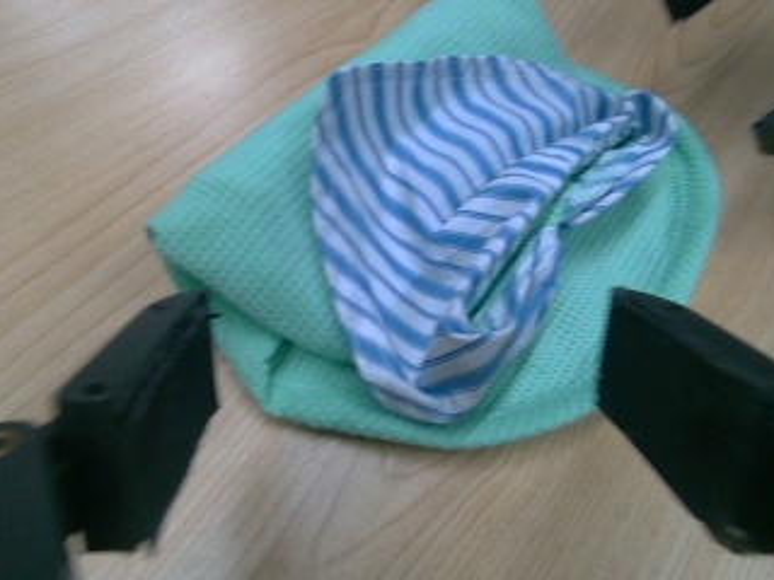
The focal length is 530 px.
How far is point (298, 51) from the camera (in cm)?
22.6
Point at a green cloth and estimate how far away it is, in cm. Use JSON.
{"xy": [230, 235], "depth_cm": 13.4}
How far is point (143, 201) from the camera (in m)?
0.18
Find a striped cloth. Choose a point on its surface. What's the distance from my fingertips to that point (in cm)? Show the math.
Where the fingertips would meet: pixel (398, 320), depth: about 11.2 cm
Striped cloth: pixel (480, 151), depth: about 16.0 cm
Ahead = object depth - fingertip depth = 16.0 - 11.2 = 4.8 cm
Right of the fingertips: about 3.0 cm
Down from the fingertips: about -4.9 cm
Total distance = sqrt(ahead^2 + right^2 + down^2) = sqrt(4.8^2 + 3.0^2 + (-4.9)^2) = 7.5 cm
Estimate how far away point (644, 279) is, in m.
0.17
